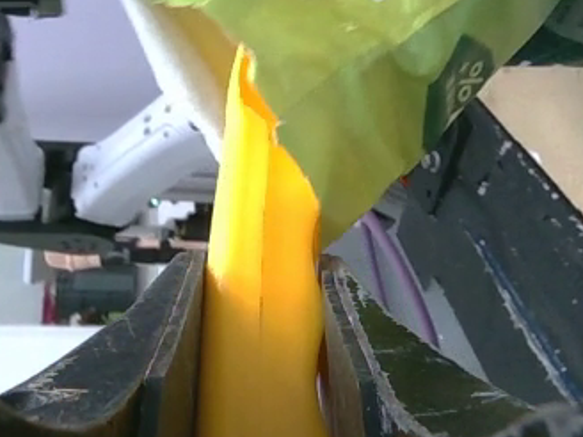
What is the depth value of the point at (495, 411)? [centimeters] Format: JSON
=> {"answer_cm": 7.1}
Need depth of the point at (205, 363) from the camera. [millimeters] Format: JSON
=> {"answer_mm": 120}
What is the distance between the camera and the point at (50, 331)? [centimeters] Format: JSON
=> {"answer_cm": 285.9}
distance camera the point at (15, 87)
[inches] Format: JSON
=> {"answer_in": 18.4}
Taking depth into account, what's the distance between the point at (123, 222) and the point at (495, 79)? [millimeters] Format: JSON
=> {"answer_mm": 356}
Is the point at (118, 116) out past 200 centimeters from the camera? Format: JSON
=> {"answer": false}
